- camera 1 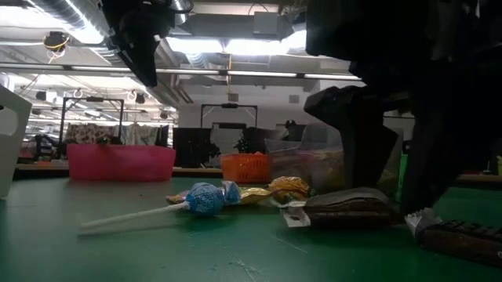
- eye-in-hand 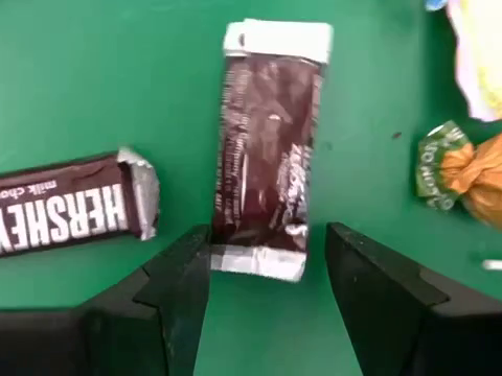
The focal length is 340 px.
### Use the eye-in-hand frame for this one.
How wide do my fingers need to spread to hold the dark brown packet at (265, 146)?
around 28 mm

